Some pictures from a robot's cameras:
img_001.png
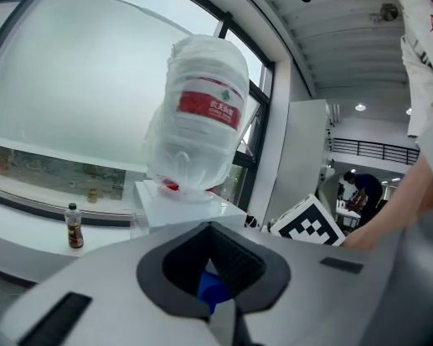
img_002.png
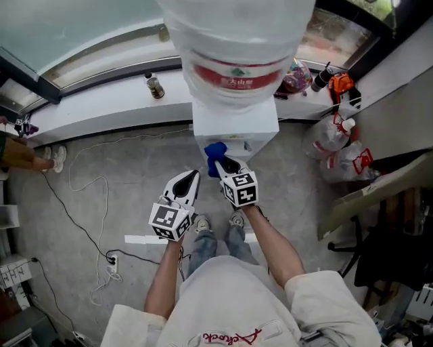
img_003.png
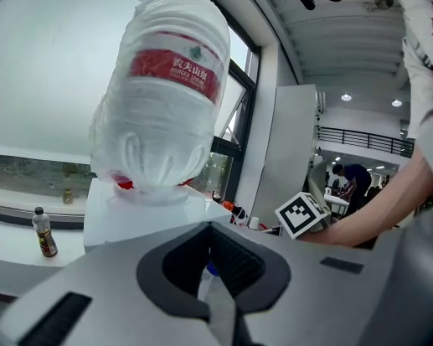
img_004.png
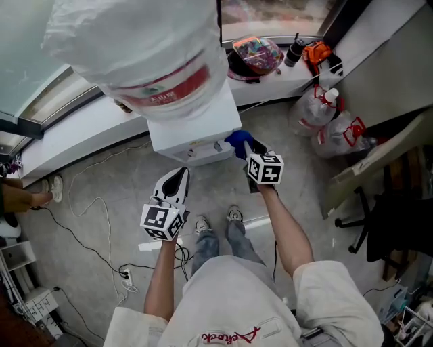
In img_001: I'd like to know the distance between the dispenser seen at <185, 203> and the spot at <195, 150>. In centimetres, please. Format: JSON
{"estimate_cm": 14.5}

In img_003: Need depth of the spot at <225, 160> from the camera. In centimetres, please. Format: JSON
{"estimate_cm": 156.0}

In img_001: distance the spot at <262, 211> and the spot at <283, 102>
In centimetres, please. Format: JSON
{"estimate_cm": 128.9}

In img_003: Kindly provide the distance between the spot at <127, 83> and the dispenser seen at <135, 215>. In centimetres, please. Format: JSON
{"estimate_cm": 21.7}

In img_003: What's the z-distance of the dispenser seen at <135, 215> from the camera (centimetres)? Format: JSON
{"estimate_cm": 18.3}

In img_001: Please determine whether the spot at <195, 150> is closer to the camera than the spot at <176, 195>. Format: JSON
{"estimate": true}

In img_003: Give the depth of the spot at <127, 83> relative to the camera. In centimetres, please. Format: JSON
{"estimate_cm": 14.4}

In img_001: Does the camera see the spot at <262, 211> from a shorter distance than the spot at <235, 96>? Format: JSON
{"estimate": false}

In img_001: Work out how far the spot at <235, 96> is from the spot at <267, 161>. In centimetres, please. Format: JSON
{"estimate_cm": 121.7}

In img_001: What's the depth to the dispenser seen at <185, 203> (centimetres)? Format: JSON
{"estimate_cm": 32.8}

